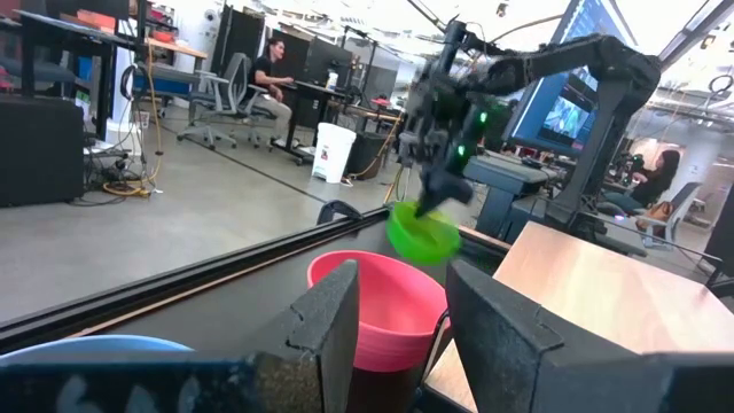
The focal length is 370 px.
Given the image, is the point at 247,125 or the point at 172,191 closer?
the point at 172,191

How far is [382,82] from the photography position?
5035 millimetres

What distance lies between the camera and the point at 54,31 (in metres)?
2.31

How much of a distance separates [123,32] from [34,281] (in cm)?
194.9

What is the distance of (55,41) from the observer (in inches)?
92.13

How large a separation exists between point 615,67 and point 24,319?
0.78 metres

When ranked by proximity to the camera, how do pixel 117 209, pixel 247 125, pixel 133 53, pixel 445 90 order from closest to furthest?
pixel 445 90 < pixel 117 209 < pixel 133 53 < pixel 247 125

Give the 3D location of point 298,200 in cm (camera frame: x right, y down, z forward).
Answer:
(-64.1, -9.3, 334.4)

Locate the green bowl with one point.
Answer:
[424, 233]

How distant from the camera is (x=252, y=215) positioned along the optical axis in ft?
9.17

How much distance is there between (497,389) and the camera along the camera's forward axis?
0.07 metres

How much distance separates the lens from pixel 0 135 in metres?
1.84

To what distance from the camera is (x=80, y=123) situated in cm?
209.3

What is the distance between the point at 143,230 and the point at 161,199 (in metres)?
0.52

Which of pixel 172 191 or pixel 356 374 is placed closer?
pixel 356 374

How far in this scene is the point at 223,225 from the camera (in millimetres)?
2504

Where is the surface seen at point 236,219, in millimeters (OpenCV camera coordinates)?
(-953, 66, 2654)

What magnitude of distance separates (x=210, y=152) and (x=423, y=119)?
4.01 m
